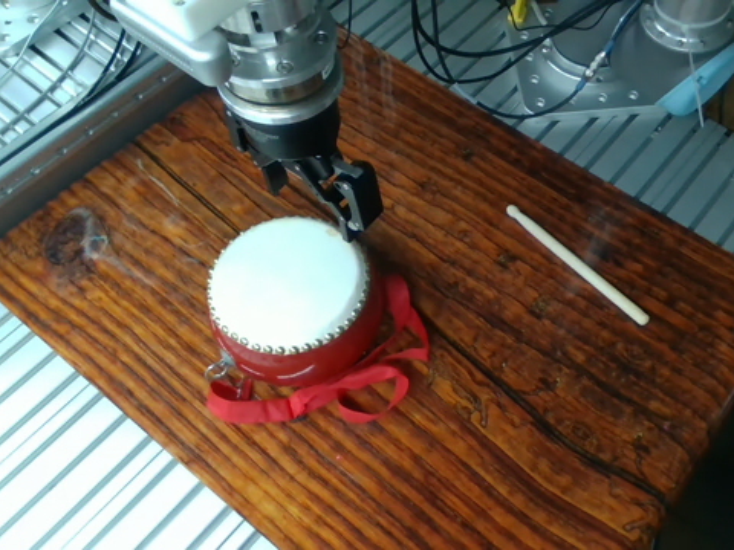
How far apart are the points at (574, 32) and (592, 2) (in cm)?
5.9
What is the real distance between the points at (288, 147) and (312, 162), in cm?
3.5
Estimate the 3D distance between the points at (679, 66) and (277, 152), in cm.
54.4
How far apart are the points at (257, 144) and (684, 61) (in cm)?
55.1
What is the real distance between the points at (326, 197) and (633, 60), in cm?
51.0
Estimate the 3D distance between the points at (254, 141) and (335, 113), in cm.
6.4
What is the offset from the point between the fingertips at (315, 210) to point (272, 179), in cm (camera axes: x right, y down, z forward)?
-3.8, -2.8, -0.5
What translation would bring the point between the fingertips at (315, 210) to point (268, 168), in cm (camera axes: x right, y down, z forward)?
-3.9, -3.5, -1.9
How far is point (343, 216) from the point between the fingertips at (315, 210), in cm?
7.3
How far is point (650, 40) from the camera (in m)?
0.846
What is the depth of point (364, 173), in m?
0.549
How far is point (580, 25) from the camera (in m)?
0.938
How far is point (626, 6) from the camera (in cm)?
89.5
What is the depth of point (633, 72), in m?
0.908
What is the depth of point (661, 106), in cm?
90.9
